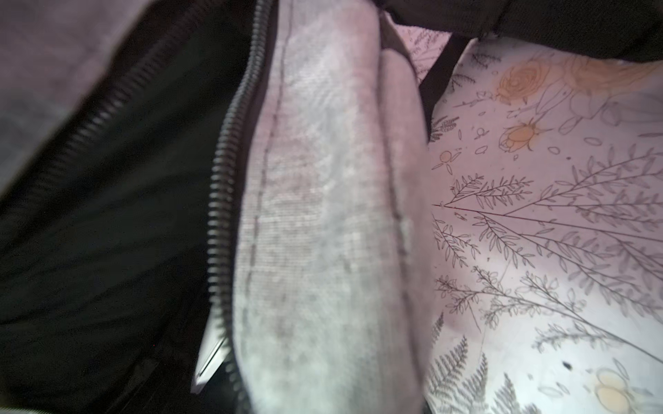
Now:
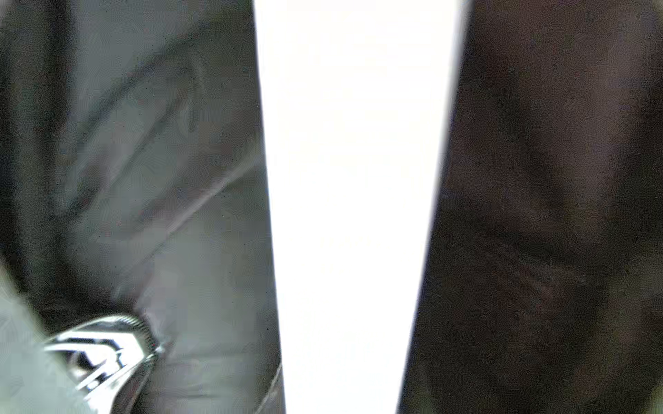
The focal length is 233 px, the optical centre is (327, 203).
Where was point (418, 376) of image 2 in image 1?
moved
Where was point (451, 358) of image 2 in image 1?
moved
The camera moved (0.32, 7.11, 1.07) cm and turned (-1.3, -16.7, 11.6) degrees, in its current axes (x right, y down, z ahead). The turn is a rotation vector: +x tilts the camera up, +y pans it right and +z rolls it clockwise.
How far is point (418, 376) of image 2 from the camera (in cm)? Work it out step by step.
Match in image 1: it moved, so can't triangulate
Estimated depth ≈ 7.5 cm
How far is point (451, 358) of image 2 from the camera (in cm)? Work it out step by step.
Match in image 1: it moved, so can't triangulate
Estimated depth ≈ 7.3 cm
